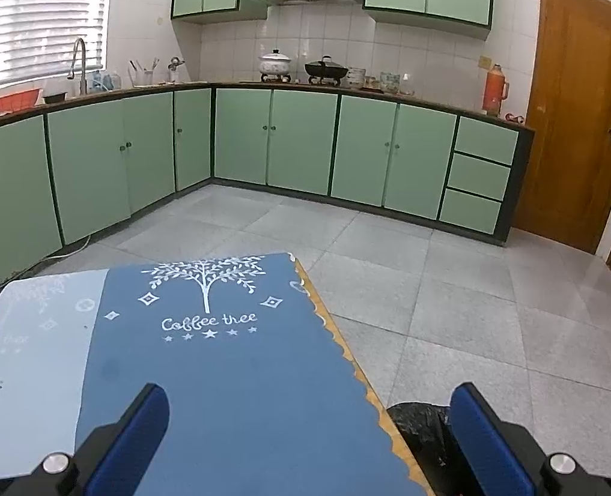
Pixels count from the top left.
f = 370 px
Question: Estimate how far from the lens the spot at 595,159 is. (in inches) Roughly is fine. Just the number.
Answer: 82

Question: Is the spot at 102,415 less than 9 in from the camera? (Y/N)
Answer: N

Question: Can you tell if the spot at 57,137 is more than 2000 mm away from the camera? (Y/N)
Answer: N

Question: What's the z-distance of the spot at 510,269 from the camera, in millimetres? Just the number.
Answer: 1873

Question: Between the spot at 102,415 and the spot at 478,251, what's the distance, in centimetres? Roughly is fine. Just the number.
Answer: 213

